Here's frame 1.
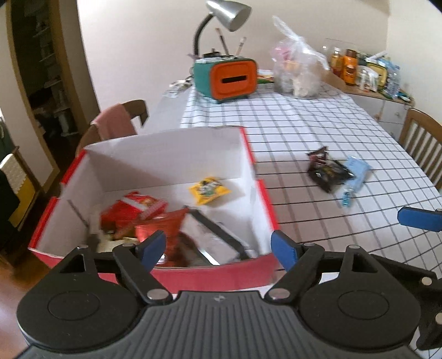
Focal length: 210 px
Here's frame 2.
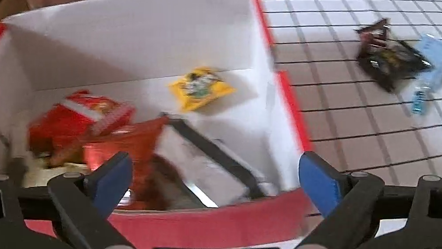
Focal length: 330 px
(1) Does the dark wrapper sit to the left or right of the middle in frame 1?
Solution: Right.
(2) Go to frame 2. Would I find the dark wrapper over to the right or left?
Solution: Right.
